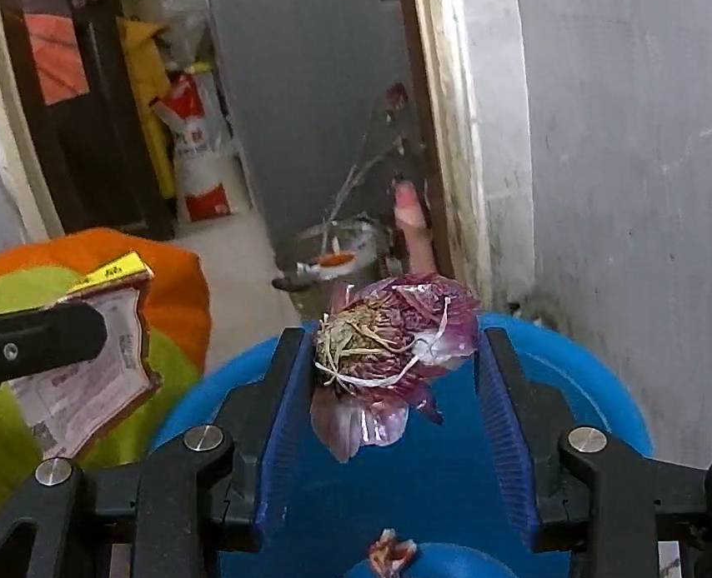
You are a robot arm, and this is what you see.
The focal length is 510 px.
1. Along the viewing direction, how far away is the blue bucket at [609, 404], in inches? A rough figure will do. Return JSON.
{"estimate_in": 10}
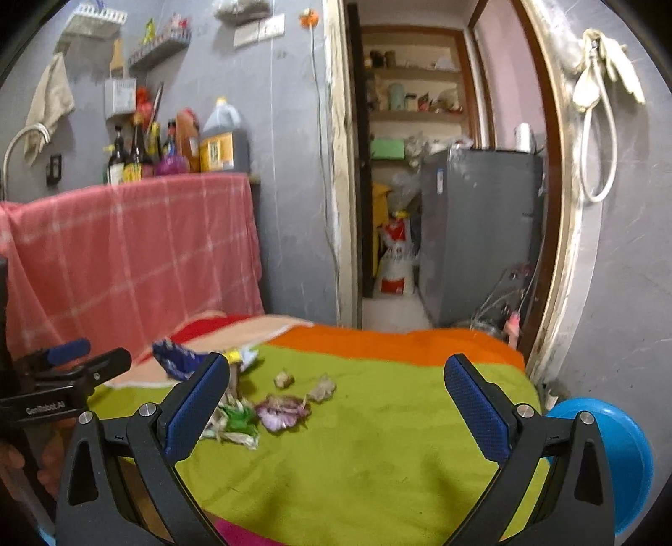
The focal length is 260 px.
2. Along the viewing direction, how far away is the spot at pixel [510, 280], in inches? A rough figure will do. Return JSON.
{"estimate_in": 37}
